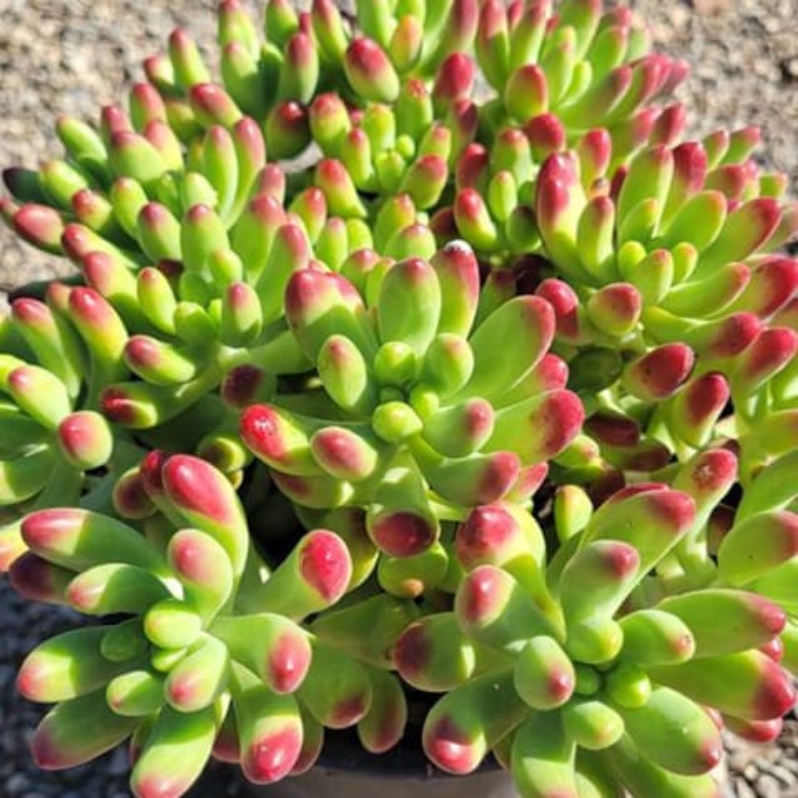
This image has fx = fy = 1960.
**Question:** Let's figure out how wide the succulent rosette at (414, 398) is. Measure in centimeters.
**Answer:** 6.0 cm

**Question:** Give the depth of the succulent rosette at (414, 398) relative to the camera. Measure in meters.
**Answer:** 0.362 m

